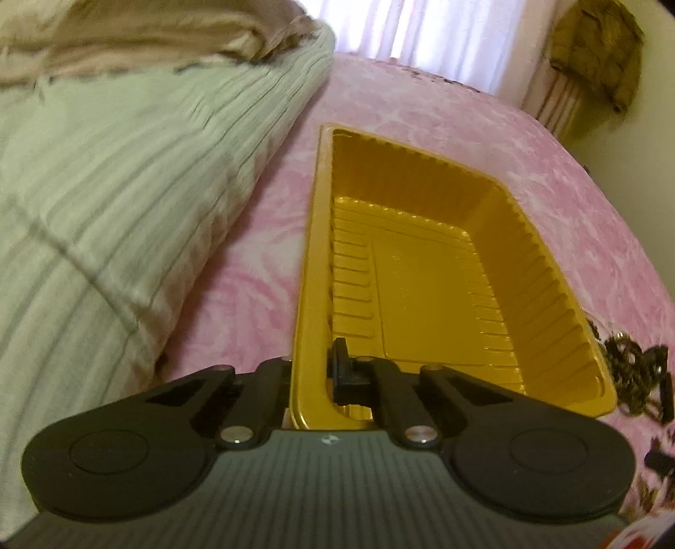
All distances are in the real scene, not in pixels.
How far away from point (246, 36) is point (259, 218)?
25.6 cm

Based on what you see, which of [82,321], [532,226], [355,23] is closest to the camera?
[82,321]

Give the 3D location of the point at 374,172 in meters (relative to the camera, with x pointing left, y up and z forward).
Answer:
(-0.042, 0.091, 0.292)

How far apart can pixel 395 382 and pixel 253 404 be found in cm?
3.9

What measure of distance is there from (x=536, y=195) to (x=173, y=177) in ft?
1.826

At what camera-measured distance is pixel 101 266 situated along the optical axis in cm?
10.8

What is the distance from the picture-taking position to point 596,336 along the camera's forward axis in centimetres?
24.9

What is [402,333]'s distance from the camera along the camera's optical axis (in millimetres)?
216

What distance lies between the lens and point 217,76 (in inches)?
10.83

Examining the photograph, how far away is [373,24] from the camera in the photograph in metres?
1.303

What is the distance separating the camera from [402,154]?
0.920 feet

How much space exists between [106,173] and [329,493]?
0.167m

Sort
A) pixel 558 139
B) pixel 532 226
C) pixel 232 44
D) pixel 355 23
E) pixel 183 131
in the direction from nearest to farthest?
pixel 183 131 < pixel 532 226 < pixel 232 44 < pixel 355 23 < pixel 558 139

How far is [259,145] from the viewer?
25.3 cm

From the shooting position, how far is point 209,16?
300 mm

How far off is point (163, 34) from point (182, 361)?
0.450 metres

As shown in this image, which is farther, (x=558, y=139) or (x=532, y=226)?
(x=558, y=139)

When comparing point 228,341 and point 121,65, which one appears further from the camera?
point 121,65

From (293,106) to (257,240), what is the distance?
0.607 feet

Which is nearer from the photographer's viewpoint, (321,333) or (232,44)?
(321,333)

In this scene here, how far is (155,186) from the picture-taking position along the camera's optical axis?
14.3 centimetres

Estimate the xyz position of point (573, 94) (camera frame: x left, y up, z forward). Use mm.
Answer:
(-1498, 1065, 1279)

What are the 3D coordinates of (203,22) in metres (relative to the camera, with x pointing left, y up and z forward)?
(0.172, 0.332, 0.303)
